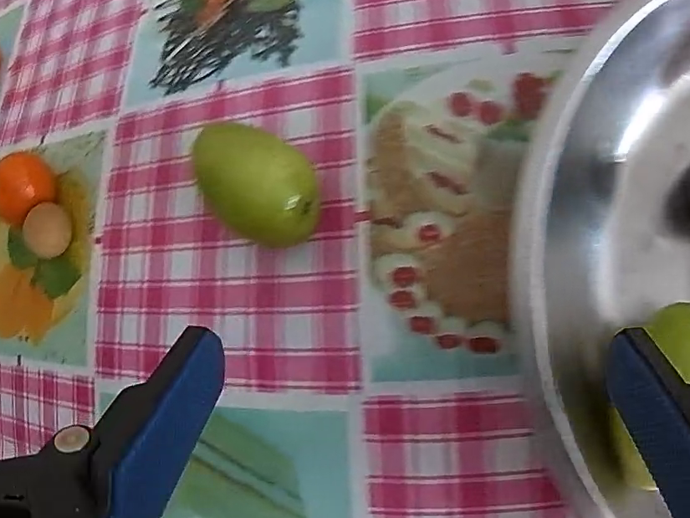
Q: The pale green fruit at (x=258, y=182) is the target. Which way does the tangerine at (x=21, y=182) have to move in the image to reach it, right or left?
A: Right
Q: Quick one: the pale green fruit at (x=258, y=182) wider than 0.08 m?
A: No
